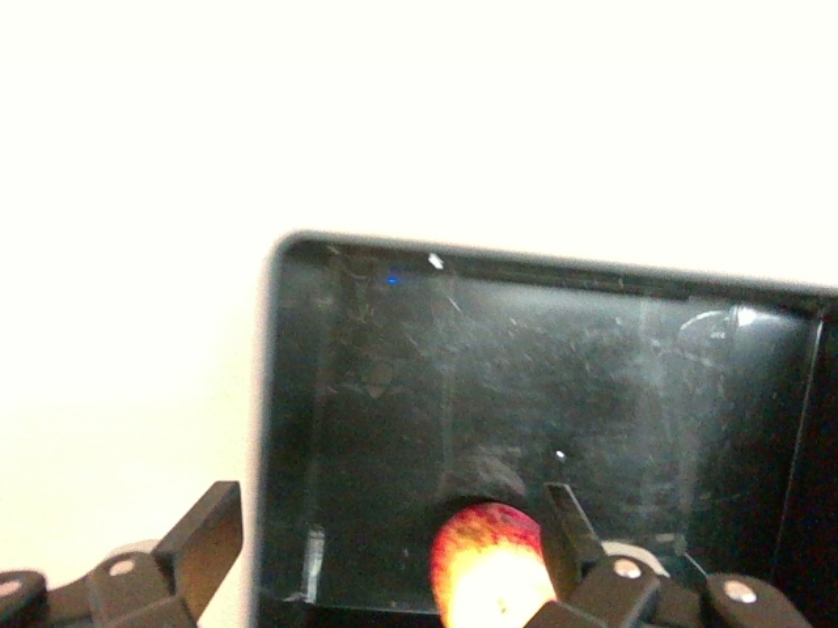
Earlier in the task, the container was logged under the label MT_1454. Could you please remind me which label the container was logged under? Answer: MT_1454
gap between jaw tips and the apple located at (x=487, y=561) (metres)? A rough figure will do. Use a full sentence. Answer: Distance from the claw tips to the apple located at (x=487, y=561) is estimated at 0.11 m.
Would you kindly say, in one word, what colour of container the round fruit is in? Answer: Black
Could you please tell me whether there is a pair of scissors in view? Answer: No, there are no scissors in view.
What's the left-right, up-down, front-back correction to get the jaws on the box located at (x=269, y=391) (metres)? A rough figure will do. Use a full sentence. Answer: The gripper-frame move from the fingertips to the box located at (x=269, y=391) is 0.05 m left, 0.03 m up and 0.05 m forward.
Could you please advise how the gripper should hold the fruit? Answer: Gently, to avoid bruising it.
